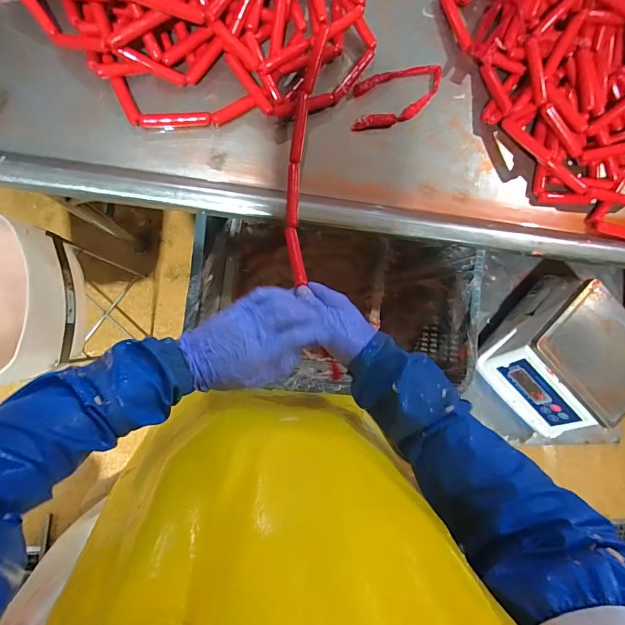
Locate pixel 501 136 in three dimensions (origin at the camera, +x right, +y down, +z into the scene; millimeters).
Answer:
(317, -296, 643)

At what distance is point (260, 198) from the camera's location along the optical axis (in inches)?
23.37

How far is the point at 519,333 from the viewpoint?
0.72 m

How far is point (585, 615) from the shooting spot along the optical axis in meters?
0.25

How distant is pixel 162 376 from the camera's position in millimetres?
391

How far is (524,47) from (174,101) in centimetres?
54.8

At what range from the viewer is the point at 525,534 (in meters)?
0.35

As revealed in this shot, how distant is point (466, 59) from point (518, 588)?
71.9cm

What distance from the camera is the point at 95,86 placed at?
0.55m

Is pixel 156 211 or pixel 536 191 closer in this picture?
pixel 536 191

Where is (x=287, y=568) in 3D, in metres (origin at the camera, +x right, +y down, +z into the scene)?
(-0.014, 0.141, 0.211)

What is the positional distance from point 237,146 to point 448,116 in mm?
346

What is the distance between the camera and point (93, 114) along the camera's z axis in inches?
21.75

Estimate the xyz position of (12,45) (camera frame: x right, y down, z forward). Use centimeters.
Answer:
(-42.1, -37.5, 53.9)

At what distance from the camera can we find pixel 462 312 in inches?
28.58

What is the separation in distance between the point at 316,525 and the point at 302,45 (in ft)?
2.05

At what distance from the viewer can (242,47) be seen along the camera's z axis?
1.785 feet

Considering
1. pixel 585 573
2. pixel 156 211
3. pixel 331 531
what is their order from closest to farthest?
pixel 331 531
pixel 585 573
pixel 156 211

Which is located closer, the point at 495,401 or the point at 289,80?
the point at 289,80

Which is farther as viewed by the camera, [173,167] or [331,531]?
[173,167]

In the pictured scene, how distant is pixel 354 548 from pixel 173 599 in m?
0.10

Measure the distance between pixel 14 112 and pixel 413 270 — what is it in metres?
0.74

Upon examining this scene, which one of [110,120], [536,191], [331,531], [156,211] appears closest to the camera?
[331,531]
